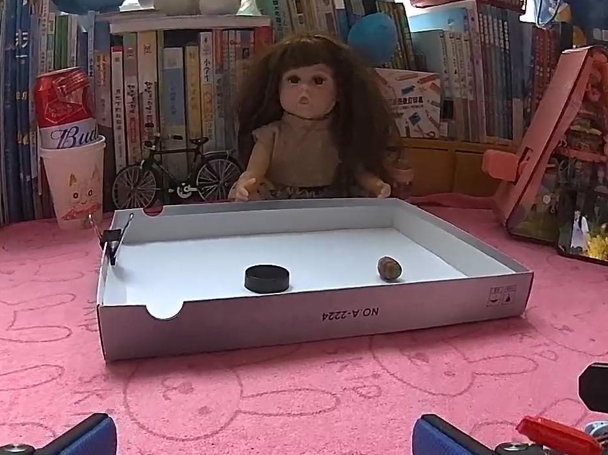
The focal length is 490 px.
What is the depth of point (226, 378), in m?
0.262
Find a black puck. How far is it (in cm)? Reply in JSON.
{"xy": [267, 278], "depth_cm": 35.9}
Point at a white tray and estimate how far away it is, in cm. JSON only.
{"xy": [310, 320], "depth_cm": 29.0}
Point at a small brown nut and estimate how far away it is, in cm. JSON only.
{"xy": [388, 267], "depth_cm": 38.7}
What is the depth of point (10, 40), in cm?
46.4
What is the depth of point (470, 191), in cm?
67.3
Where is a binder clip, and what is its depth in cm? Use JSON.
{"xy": [110, 242], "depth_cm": 36.9}
